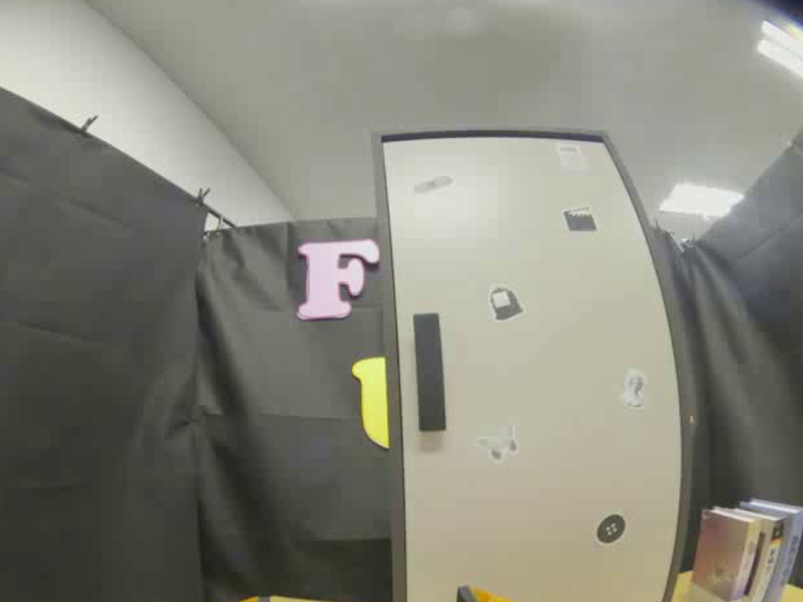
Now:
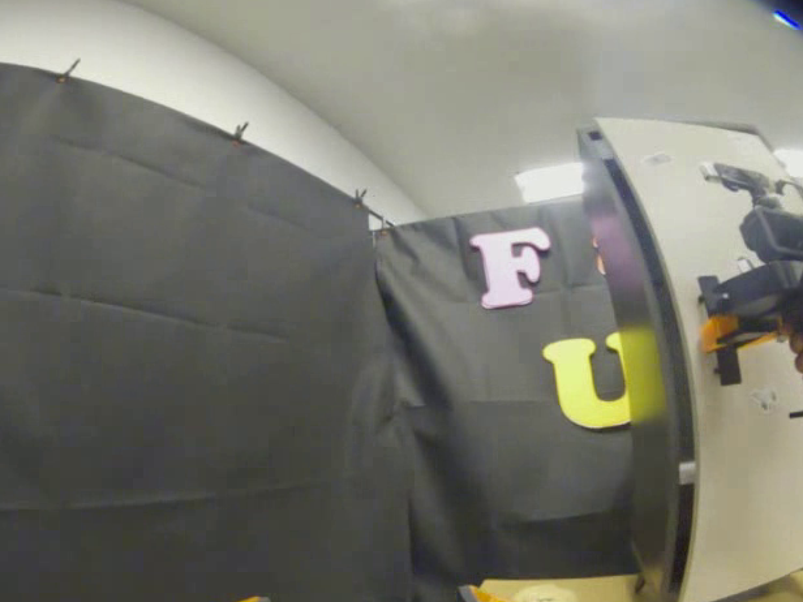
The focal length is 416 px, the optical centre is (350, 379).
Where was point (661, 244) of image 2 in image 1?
[438, 260]
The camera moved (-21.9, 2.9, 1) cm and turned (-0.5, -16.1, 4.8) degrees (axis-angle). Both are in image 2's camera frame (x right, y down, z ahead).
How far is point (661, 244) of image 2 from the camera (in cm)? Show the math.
Match in image 1: (438, 260)
Lens distortion: too large to triangulate
Estimated depth ≈ 46.2 cm
